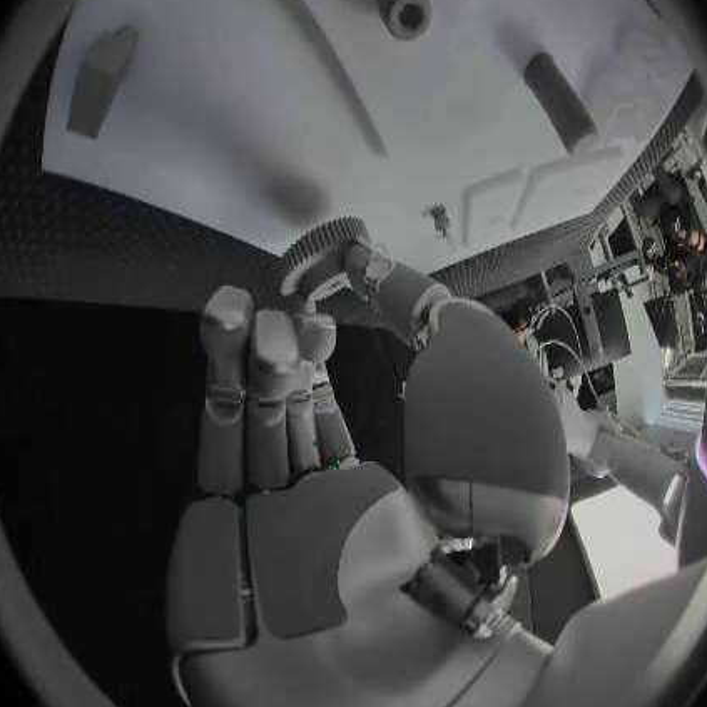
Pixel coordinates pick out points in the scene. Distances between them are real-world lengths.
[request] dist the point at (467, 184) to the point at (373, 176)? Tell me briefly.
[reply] Somewhere around 8.0 cm.
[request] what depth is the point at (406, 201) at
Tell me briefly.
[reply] About 15.3 cm.
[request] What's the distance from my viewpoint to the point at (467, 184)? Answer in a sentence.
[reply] Its depth is about 14.2 cm.
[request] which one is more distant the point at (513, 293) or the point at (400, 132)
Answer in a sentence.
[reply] The point at (513, 293) is farther.
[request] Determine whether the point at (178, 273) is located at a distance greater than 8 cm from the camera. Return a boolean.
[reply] True
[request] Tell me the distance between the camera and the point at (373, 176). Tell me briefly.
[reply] About 12.3 cm from the camera.
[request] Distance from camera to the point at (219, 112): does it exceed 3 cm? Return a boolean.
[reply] True
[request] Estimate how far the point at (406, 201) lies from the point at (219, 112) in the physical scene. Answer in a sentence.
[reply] They're about 13.5 cm apart.
